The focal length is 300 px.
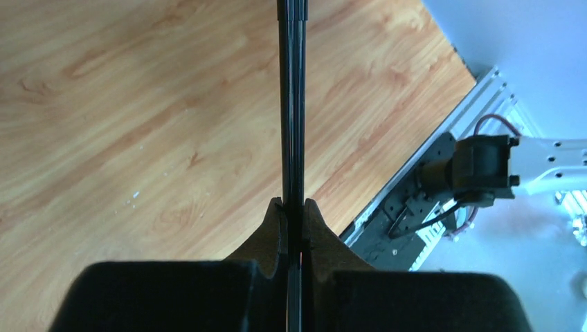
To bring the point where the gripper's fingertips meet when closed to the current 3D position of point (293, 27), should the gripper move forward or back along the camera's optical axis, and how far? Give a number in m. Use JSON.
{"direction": "back", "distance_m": 0.050}

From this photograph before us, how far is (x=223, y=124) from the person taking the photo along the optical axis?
382 millimetres

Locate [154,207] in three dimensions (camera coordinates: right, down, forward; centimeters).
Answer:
(-16.5, 4.4, 34.0)

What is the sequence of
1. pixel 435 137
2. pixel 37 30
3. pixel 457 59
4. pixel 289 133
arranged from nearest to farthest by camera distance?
pixel 289 133, pixel 37 30, pixel 435 137, pixel 457 59

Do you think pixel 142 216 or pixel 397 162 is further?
pixel 397 162

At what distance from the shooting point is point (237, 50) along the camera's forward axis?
40.4 cm

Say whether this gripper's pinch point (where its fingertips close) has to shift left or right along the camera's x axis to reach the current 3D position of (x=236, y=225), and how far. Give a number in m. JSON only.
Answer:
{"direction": "left", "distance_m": 0.076}

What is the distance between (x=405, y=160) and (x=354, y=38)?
0.213 metres

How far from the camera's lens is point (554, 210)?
60.9 cm

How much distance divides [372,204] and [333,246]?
14.69 inches

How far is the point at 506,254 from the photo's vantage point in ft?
1.764

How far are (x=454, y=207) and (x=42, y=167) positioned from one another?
0.488 meters

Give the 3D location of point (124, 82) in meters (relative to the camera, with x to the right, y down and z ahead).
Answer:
(-0.203, -0.101, 0.345)

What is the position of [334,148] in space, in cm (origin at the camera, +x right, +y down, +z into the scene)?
(5.2, -3.0, 43.9)

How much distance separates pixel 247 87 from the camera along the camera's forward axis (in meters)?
0.402

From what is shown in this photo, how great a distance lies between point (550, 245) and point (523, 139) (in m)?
0.388

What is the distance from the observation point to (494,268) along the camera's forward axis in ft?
1.714

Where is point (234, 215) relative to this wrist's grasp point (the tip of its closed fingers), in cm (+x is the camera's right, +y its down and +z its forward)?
(-7.9, 4.0, 22.2)

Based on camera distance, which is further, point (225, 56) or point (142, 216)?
point (225, 56)

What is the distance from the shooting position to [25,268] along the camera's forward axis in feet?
0.950

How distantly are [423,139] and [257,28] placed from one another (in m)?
0.321

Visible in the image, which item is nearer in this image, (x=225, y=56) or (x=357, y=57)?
(x=225, y=56)

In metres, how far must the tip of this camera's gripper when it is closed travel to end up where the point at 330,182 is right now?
0.283

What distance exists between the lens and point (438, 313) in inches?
1.23

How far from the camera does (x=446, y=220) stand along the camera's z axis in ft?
1.614

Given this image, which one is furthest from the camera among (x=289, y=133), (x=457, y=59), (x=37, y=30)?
(x=457, y=59)

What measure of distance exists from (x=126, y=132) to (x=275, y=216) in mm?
298
